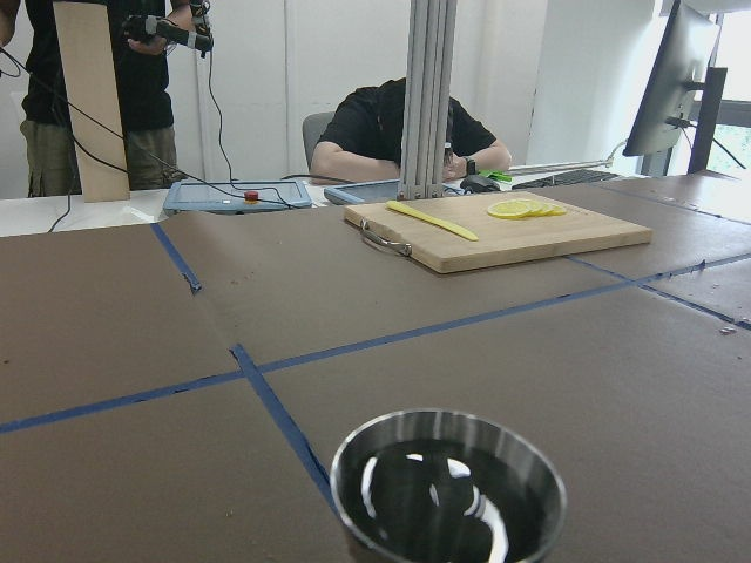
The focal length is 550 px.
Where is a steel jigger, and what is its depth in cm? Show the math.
Location: (447, 494)
Edge pixels: (330, 486), (563, 486)
Span in the image = 563 - 330 = 233 px
Actual span ≈ 11.4 cm
Depth = focal length × actual span / span in the image = 550 × 11.4 / 233 = 26.9 cm
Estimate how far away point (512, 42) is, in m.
2.61
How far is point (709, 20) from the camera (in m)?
1.27
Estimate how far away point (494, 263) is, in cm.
58.6
